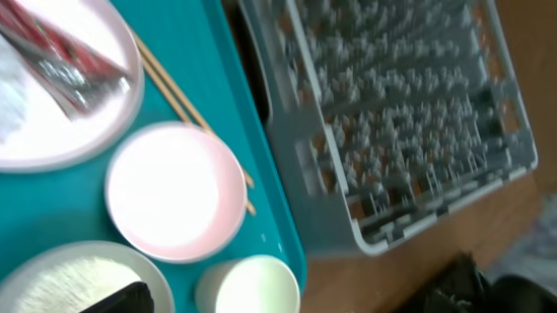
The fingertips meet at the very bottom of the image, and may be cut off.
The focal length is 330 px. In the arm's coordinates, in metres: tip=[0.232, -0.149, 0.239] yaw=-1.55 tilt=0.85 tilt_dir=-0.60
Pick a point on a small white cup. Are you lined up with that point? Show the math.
Small white cup: pixel (247, 293)
Going straight down, the gripper lands at: (144, 266)
Gap right in the image: about 0.096 m
Gap up in the image: about -0.027 m
Image right, in the arm's axes = (cos(yaw), sin(yaw)) = (cos(-1.55), sin(-1.55)) = (0.021, -1.000)
Image up, in the arm's axes = (-sin(yaw), cos(yaw)) = (1.000, 0.021)
Move = gap right * image right + gap up * image up = 0.096 * (0.021, -1.000) + (-0.027) * (1.000, 0.021) = (-0.025, -0.097) m
Goal = tip + move = (0.232, -0.149) + (-0.025, -0.097) = (0.207, -0.246) m
Length of the move = sqrt((-0.025)^2 + (-0.097)^2) = 0.100 m
Lined up (within 0.02 m)? 0.100 >= 0.02, so no
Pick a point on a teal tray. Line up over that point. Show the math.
Teal tray: pixel (38, 212)
Going straight down, the gripper lands at: (144, 266)
Gap right in the image: about -0.080 m
Gap up in the image: about 0.043 m
Image right, in the arm's axes = (cos(yaw), sin(yaw)) = (cos(-1.55), sin(-1.55)) = (0.021, -1.000)
Image up, in the arm's axes = (-sin(yaw), cos(yaw)) = (1.000, 0.021)
Move = gap right * image right + gap up * image up = -0.080 * (0.021, -1.000) + 0.043 * (1.000, 0.021) = (0.041, 0.081) m
Goal = tip + move = (0.232, -0.149) + (0.041, 0.081) = (0.273, -0.068) m
Length of the move = sqrt(0.041^2 + 0.081^2) = 0.091 m
Already lined up (within 0.02 m)? 0.091 >= 0.02, so no
